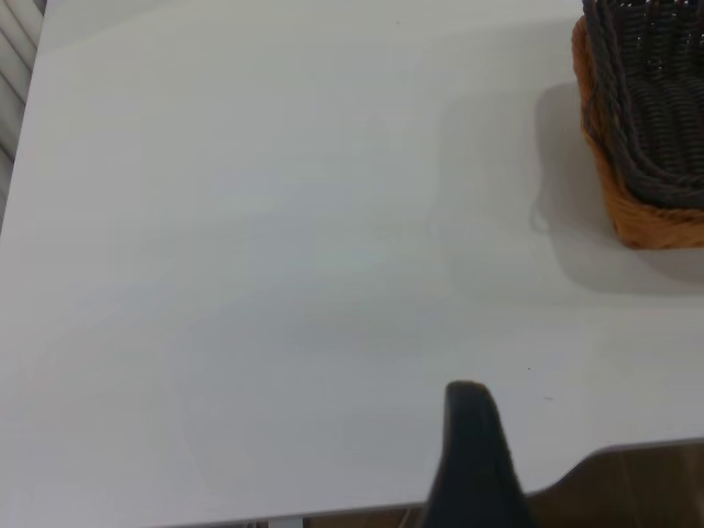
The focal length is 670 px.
Give an estimate of the distance between the spot at [497, 476] and the nested black basket at [649, 99].

510mm

What depth would a depth sensor at the camera report for the spot at [497, 476]?

94mm

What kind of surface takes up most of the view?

It is a smooth white tabletop.

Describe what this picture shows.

A mostly bare white tabletop is seen from above, with a black woven basket nested in a brown one at the right edge and a dark, blurry finger-like shape at the bottom.

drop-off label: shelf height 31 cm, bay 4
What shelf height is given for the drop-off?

31 cm

